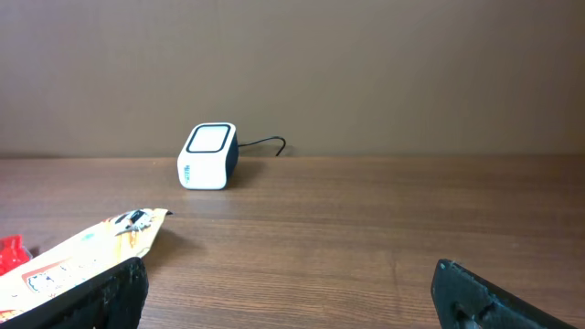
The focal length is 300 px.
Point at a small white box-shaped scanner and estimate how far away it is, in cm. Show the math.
Pixel: (207, 156)
Edge pixels: (179, 156), (238, 156)
Apparent span = 238 − 179 = 59 px
True span ≈ 10.4 cm
Depth = focal length × true span / apparent span = 300 × 10.4 / 59 = 52.9 cm
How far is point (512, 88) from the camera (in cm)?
53.2
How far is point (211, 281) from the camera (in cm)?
33.4
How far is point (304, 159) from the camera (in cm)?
61.6
